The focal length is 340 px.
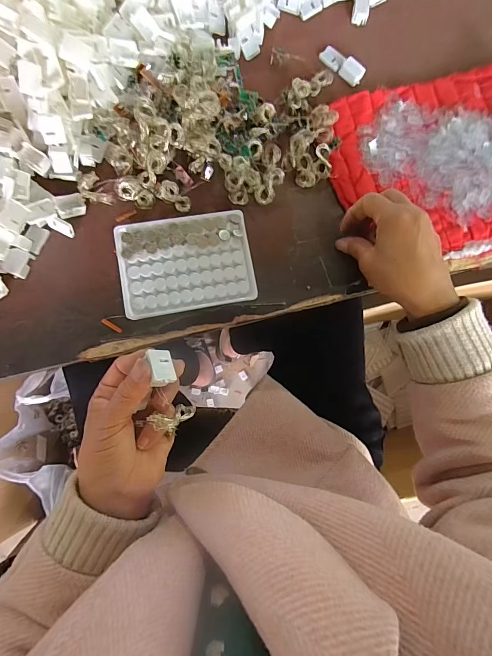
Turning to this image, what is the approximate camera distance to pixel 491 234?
1.283ft

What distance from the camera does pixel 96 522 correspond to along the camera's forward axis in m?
0.25

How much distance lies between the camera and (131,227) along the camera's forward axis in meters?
0.34

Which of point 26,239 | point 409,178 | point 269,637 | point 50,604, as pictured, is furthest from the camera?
point 409,178

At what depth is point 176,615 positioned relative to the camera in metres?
0.20

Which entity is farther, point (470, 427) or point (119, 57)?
point (119, 57)

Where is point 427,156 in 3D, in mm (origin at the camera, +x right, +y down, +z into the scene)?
(207, -196, 393)

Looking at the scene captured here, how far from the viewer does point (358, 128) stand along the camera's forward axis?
394 mm

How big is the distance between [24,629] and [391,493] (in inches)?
14.38

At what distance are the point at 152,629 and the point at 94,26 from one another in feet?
1.63

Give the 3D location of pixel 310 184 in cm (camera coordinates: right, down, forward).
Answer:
(7.1, -15.9, 38.2)

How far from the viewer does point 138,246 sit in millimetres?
342

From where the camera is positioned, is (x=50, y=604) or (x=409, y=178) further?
(x=409, y=178)

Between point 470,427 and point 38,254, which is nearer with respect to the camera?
point 470,427

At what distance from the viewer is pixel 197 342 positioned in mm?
835

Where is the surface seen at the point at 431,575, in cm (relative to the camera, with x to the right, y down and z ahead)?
(9.9, 13.2, 18.4)

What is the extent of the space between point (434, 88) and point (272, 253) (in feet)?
0.94

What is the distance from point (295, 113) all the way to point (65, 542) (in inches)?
18.07

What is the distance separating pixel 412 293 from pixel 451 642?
22.9 centimetres

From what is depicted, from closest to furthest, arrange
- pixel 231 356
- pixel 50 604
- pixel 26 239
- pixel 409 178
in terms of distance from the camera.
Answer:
pixel 50 604 → pixel 26 239 → pixel 409 178 → pixel 231 356

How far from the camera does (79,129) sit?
1.102ft

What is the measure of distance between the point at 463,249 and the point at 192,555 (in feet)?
1.33

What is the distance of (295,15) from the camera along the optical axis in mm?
413
